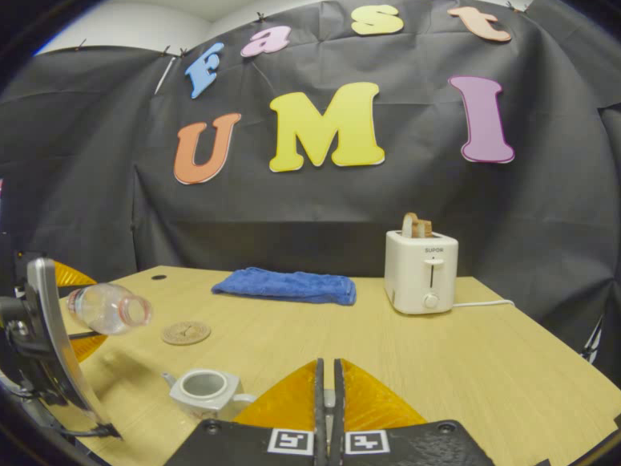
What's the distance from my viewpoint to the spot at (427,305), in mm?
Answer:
428 millimetres
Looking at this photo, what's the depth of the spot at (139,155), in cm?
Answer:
99.2 centimetres
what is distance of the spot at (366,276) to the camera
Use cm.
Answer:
71.8 centimetres
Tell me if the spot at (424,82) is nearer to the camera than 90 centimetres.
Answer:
yes
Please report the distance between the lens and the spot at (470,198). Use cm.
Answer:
57.4 centimetres
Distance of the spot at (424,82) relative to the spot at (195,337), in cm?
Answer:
91.2 centimetres
